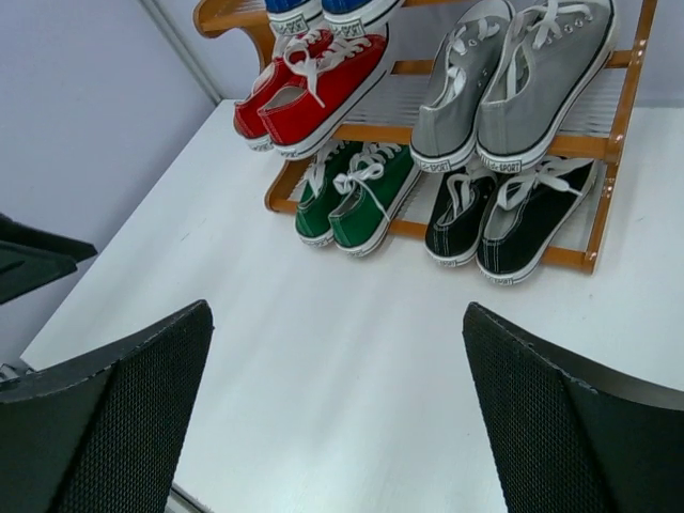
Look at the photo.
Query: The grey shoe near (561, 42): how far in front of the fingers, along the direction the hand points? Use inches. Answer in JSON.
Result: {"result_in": 12.2}
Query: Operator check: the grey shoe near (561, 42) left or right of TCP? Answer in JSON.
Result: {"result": "right"}
